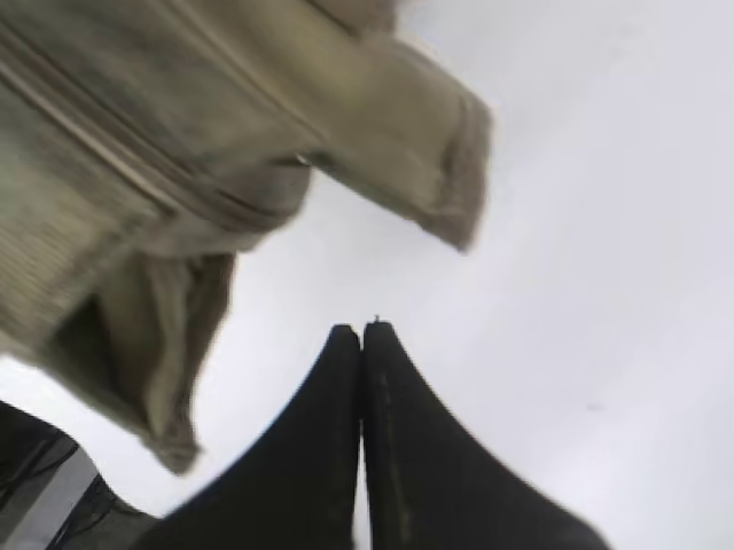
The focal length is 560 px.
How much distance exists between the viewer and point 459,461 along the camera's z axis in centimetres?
7.2

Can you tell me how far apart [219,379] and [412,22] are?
205mm

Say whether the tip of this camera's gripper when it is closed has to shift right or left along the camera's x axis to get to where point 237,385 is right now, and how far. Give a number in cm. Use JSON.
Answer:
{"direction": "left", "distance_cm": 7.0}

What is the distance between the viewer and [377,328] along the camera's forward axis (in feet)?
0.379

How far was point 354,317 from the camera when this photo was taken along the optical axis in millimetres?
303

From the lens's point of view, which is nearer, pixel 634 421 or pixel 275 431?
pixel 275 431

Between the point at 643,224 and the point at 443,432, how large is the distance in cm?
27.2

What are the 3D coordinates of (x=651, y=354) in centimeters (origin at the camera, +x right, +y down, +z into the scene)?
(16.8, 6.0, 33.8)

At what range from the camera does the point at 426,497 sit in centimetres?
6.3

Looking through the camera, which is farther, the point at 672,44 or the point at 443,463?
the point at 672,44

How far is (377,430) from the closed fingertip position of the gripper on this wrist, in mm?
40

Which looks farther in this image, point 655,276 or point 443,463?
point 655,276

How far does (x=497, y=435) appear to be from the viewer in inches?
13.48

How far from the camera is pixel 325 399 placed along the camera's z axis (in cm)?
8.7

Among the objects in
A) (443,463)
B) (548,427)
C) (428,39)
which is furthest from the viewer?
(548,427)

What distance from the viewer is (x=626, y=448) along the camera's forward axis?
0.359 meters

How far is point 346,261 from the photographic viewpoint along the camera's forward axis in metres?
0.292

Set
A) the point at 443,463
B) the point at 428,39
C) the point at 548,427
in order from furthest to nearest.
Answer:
1. the point at 548,427
2. the point at 428,39
3. the point at 443,463

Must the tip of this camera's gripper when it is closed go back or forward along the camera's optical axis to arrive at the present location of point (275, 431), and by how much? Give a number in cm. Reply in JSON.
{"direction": "back", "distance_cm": 4.2}

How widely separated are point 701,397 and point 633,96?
0.196 m

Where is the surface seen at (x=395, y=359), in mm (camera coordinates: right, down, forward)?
(5, 19, 101)

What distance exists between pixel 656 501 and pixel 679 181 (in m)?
0.218

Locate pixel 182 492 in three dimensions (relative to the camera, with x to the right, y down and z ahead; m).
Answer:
(-0.105, 0.134, 0.319)

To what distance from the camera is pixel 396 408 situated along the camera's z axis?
0.085 metres

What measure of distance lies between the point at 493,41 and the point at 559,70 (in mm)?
36

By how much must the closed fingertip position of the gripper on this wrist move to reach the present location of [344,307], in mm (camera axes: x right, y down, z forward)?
(-12, 3, 180)
